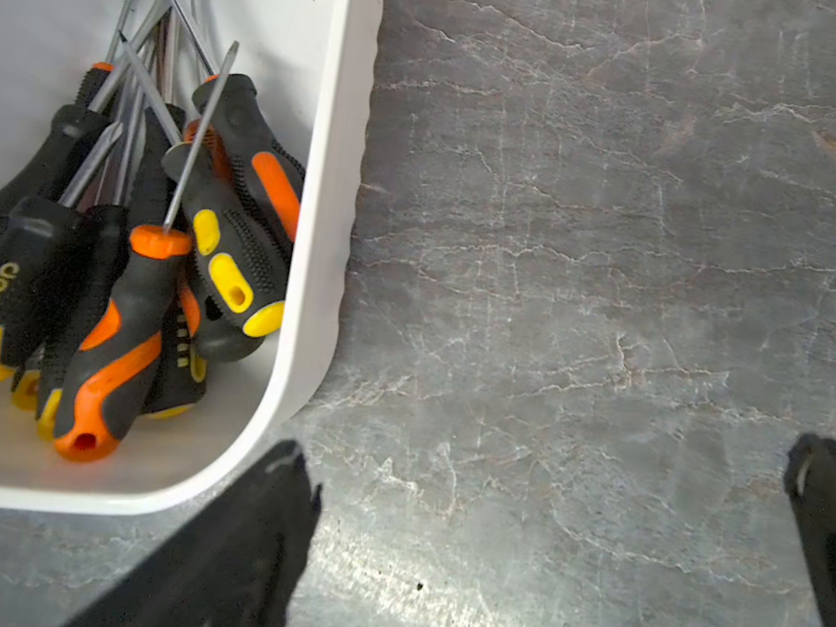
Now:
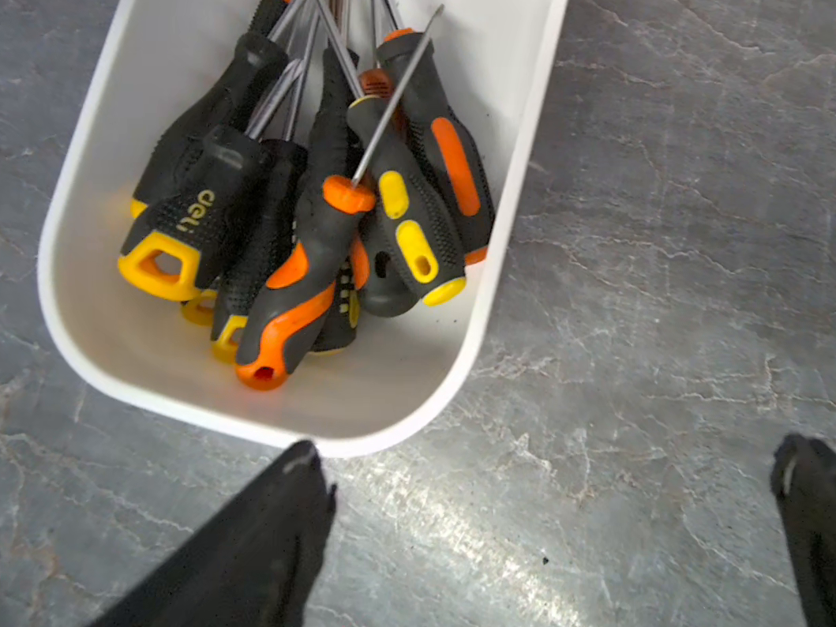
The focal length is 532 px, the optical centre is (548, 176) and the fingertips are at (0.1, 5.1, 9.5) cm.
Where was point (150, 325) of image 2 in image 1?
out of view
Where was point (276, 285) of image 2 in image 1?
[88, 346]
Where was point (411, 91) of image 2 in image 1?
[228, 130]
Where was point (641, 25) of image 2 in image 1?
[468, 39]
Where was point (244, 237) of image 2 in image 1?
[63, 306]
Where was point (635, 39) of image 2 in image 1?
[463, 53]
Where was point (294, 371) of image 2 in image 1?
[125, 435]
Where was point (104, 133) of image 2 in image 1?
out of view
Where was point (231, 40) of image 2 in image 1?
[49, 116]
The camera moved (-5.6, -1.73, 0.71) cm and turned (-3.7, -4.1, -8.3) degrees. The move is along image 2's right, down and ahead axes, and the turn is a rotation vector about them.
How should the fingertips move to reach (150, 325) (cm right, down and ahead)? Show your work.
Same point in image 1: out of view, so can't triangulate
Estimated depth ≈ 20.1 cm
Right of the camera ≈ -15.1 cm
Down from the camera ≈ 5.3 cm
From the fingertips = (right, down, depth) - fingertips = (-15.1, 5.3, 20.1) - (0.1, 5.1, 9.5) = (-15.2, 0.2, 10.6) cm
Would closing now pinch that exact spot? no
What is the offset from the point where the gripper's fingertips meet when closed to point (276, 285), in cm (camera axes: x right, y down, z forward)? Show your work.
Same point in image 1: (88, 346)
Lens distortion: small
With the camera's turn undone = (88, 346) rotated by (3.7, 4.1, 8.3) degrees = (141, 240)
Shift in x = 141 - 276 = -135 px
Pixels from centre = 141 - 548 = -407 px
Depth = (focal length · move right - pixels from centre · move ahead) / shift = (532 · (-5.6) - (-407) · 0.71) / (-135) = (-2979.2 - (-288.97)) / (-135) = -2690.23 / (-135) = 19.9 cm
Right of the camera ≈ -10.2 cm
Down from the camera ≈ 3.8 cm
From the fingertips = (right, down, depth) - fingertips = (-10.2, 3.8, 19.9) - (0.1, 5.1, 9.5) = (-10.3, -1.3, 10.4) cm
Would closing now pinch that exact spot? no
